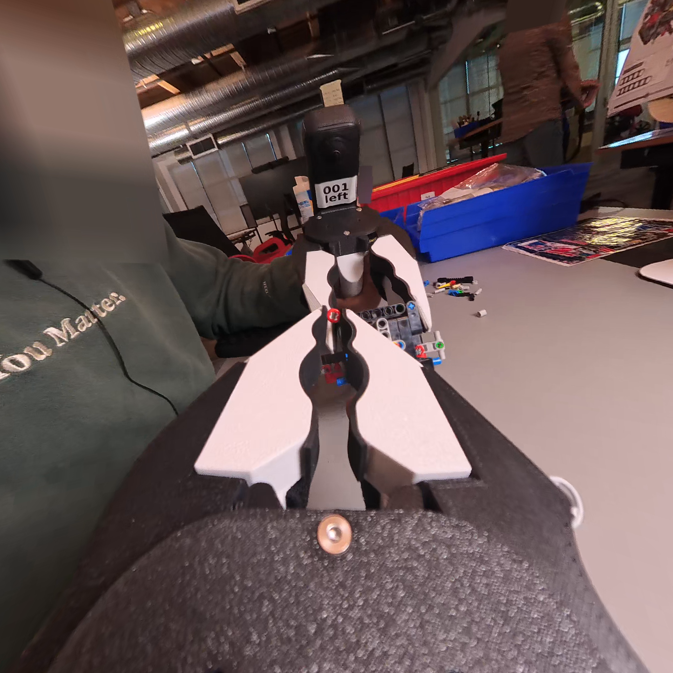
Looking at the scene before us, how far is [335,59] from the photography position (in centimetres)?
434.4

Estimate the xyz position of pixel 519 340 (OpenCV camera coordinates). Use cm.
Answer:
(18.4, 0.4, 28.2)

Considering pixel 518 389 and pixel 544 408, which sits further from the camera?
pixel 518 389

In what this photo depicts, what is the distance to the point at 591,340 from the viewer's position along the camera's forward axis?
0.254 m

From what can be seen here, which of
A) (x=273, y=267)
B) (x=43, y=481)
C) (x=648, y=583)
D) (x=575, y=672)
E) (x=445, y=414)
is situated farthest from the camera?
(x=273, y=267)

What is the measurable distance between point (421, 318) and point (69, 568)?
0.293 meters

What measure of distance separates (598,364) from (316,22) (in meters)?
5.762

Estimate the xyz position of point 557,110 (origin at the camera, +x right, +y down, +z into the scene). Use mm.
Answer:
(1414, -1443, 1804)

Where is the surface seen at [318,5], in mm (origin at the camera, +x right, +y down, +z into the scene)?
(-182, -3406, 2905)

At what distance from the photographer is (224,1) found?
2627 millimetres

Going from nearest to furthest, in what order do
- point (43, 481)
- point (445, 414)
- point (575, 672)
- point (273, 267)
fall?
point (575, 672) → point (445, 414) → point (43, 481) → point (273, 267)

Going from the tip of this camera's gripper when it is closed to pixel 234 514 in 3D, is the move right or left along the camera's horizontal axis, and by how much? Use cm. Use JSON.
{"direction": "left", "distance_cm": 1.9}

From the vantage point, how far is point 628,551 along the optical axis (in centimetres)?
12.8

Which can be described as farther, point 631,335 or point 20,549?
point 631,335

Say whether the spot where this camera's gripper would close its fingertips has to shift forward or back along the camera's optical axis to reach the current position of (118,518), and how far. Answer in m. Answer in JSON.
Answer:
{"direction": "back", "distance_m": 0.098}

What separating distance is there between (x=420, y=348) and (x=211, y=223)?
4.735 ft

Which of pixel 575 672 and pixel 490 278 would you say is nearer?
pixel 575 672

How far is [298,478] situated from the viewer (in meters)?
0.074

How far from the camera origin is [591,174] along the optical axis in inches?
138.00

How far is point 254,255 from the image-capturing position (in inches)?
54.94

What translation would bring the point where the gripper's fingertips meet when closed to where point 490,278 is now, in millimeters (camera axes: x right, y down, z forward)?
(237, -75, 282)

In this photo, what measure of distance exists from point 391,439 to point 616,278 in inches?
16.65

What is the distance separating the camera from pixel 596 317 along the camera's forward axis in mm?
280

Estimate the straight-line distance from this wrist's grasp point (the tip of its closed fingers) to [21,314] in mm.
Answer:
242

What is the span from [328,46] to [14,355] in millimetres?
5894

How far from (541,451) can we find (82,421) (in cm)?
33.5

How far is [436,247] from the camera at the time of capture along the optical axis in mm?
553
